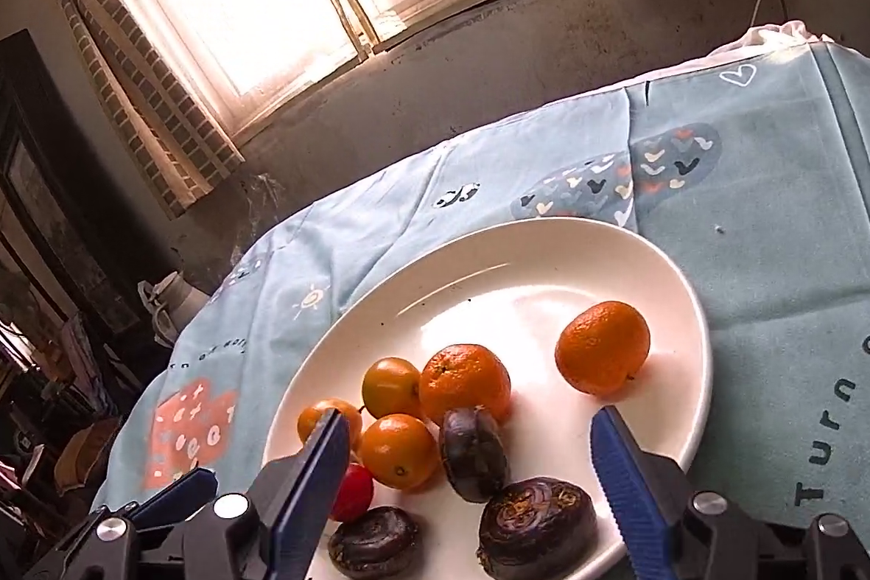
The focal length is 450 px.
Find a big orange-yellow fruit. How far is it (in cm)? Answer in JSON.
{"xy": [604, 346], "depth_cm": 18.6}
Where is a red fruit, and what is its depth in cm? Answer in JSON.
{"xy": [354, 495], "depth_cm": 19.1}
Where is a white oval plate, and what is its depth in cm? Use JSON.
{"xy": [506, 289], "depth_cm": 29.4}
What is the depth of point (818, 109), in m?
0.24
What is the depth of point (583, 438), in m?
0.19
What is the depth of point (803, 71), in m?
0.29
